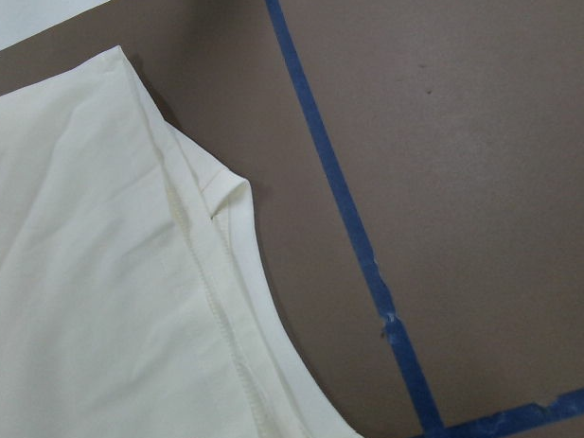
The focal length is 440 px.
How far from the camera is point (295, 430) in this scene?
21.9 cm

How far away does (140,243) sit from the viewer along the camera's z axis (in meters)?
0.287

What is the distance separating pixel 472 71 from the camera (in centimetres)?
27.5

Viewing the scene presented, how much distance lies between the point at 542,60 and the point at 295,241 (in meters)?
0.187

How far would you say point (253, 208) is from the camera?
0.908 feet

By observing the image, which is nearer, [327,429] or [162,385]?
[327,429]

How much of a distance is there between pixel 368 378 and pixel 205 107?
0.214 metres

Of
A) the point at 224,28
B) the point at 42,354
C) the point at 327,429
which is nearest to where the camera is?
the point at 327,429

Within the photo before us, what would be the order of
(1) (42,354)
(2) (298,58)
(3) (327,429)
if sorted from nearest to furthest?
(3) (327,429), (1) (42,354), (2) (298,58)

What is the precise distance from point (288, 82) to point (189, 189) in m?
0.102

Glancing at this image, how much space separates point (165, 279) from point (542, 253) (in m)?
0.214

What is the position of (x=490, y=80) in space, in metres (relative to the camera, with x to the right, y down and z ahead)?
(0.123, -0.085, 0.270)

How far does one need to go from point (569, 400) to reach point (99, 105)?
358 millimetres

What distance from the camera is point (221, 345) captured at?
0.808 ft

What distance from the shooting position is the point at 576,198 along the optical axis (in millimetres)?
232

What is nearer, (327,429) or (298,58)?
(327,429)

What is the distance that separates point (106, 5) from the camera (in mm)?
392

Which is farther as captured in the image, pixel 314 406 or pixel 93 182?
pixel 93 182

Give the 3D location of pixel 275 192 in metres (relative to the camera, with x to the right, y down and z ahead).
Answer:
(-0.010, -0.017, 0.277)

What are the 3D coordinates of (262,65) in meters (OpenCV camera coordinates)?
(-0.021, -0.112, 0.320)

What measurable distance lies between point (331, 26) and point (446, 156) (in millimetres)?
134

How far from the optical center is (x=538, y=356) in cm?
20.7

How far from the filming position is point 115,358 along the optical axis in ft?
0.851
